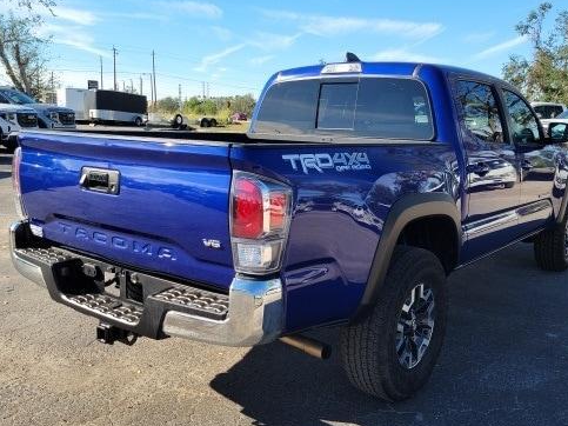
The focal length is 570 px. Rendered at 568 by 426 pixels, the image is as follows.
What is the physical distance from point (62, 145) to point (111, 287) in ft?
2.62

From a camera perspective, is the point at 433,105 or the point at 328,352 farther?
the point at 433,105

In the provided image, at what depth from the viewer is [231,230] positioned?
2.36 metres

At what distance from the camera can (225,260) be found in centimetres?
243

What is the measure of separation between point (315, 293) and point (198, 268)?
530mm

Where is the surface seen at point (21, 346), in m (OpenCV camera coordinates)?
(-1.74, 0.89, 3.93)

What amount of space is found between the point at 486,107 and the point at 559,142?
1.45 m

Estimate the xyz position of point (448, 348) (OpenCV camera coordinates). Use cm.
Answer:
(114, 94, 392)

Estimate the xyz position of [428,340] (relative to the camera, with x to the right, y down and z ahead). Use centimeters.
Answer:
(85, 75, 334)

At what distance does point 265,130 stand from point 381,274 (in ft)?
7.09

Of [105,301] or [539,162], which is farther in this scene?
[539,162]

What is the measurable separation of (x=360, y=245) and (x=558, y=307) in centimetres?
290

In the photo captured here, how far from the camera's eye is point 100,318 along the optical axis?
2839mm

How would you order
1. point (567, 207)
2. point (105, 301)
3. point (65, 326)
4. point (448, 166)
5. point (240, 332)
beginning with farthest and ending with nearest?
point (567, 207) > point (65, 326) > point (448, 166) > point (105, 301) > point (240, 332)

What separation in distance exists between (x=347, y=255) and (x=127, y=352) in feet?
6.23

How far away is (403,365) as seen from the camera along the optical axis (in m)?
3.14

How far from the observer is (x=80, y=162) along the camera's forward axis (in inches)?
117

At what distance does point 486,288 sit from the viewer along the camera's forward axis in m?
5.26

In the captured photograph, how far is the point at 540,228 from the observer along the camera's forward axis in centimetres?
528

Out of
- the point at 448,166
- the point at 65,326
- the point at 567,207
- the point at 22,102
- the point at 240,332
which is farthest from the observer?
the point at 22,102

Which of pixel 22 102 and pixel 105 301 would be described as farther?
pixel 22 102

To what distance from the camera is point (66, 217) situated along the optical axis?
317 cm

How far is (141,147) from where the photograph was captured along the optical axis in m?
2.60
